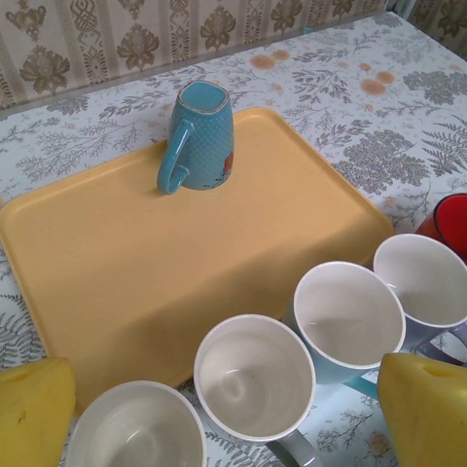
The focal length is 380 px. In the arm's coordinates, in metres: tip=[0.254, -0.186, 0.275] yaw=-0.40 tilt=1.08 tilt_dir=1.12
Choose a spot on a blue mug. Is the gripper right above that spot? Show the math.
Blue mug: pixel (196, 136)
Going straight down, the gripper lands at: (205, 449)
Gap right in the picture ≈ -0.013 m
Gap up in the picture ≈ 0.287 m
Picture right, in the arm's axes = (cos(yaw), sin(yaw)) = (cos(-0.40), sin(-0.40)) = (0.921, -0.389)
Picture up, in the arm's axes = (-sin(yaw), cos(yaw)) = (0.389, 0.921)
Move = gap right · picture right + gap up · picture up = -0.013 · (0.921, -0.389) + 0.287 · (0.389, 0.921) = (0.100, 0.269) m
New position = tip + move = (0.254, -0.186) + (0.100, 0.269) = (0.354, 0.083) m
Length of the move = √(0.100² + 0.269²) = 0.287 m
Lined up (within 0.02 m)? 0.287 ≥ 0.02, so no
